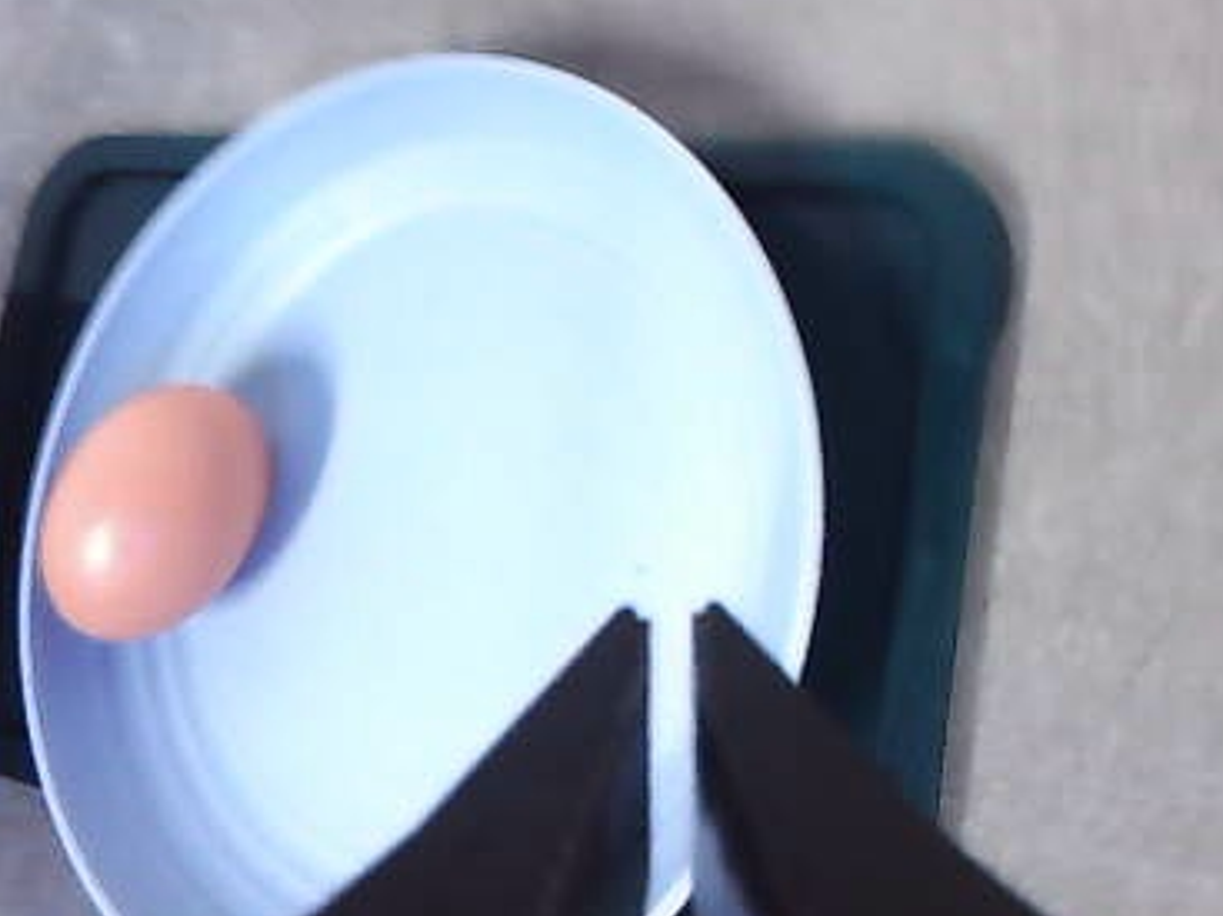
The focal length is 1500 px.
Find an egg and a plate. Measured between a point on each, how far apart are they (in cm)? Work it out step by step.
Egg: at (158, 494), depth ~ 31.9 cm
Plate: at (498, 324), depth ~ 32.8 cm
Offset across the image ~ 7.9 cm
Depth offset = 32.8 - 31.9 = 0.9 cm
Distance = sqrt(offset across the image**2 + depth offset**2) = sqrt(7.9**2 + 0.9**2) = 8.0 cm
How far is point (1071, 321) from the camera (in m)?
0.28
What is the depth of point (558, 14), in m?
0.35
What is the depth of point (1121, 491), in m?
0.27
